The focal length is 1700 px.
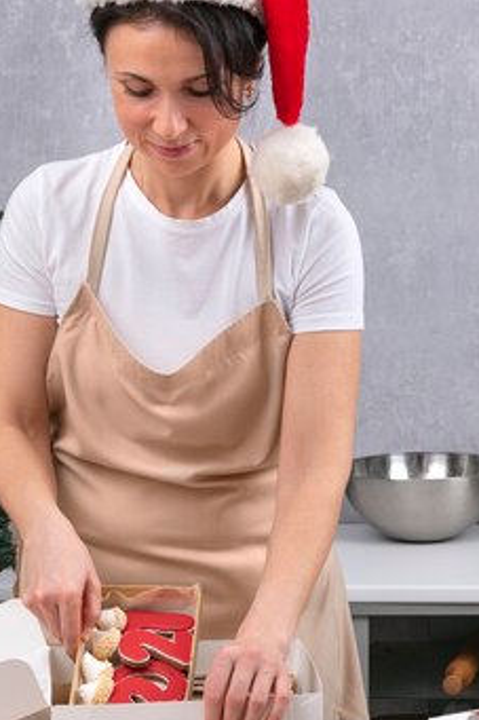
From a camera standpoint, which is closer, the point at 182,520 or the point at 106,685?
the point at 106,685

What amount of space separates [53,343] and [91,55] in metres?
1.40

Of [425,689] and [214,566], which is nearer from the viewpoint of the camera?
[214,566]

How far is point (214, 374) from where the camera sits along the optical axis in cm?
199

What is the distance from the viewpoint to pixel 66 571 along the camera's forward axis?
5.50ft

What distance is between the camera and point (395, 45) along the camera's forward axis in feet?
10.6

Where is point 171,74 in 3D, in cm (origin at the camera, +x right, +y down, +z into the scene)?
(-7, -29, 174)

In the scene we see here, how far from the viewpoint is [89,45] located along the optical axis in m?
3.27

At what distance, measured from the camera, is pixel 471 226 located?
3.26 m

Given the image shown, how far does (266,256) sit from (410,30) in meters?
1.36

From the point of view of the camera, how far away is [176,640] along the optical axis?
165cm

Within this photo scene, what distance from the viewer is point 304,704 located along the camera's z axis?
1.61 meters

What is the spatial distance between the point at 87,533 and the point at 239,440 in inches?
8.7

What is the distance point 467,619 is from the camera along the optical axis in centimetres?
312

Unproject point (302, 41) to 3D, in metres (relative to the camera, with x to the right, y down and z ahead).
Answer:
(0.07, -0.36, 1.92)

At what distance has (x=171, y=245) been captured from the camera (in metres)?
2.02

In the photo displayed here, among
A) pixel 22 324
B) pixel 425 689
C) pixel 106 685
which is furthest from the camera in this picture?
pixel 425 689

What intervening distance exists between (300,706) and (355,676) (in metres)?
0.59

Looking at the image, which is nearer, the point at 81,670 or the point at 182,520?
the point at 81,670

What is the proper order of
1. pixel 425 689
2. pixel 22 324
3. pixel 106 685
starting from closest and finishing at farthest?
pixel 106 685 < pixel 22 324 < pixel 425 689

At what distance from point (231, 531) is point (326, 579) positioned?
0.15m

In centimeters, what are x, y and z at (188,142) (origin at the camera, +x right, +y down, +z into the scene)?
(-5, -23, 177)

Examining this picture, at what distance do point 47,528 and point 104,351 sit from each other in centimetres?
30
